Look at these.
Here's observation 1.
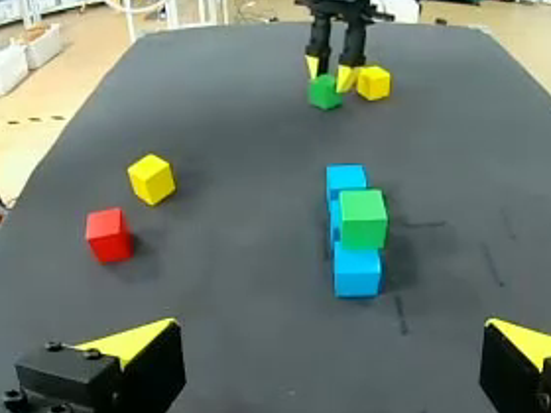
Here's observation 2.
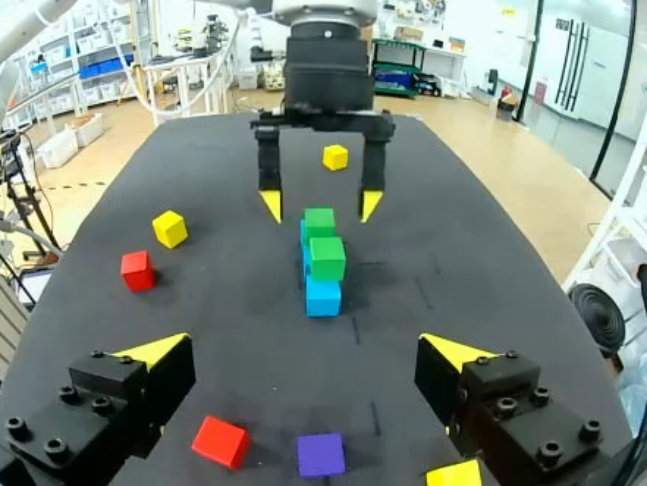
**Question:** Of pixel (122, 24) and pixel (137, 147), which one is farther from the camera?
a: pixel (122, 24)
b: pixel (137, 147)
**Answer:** a

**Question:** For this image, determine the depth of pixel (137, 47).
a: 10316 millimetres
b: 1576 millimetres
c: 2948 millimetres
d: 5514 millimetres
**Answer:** c

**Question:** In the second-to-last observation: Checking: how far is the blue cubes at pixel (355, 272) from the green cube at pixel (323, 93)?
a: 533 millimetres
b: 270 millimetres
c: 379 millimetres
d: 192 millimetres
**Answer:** b

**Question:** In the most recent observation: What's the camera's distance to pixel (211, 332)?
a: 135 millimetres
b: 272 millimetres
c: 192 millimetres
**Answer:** b

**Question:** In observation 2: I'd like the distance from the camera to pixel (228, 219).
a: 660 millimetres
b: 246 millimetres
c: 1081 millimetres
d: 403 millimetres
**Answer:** d

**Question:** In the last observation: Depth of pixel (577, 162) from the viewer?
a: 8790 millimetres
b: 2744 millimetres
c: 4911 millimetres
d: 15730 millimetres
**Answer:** b

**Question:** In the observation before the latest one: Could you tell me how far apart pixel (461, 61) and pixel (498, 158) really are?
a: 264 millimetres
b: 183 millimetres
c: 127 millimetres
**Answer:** a

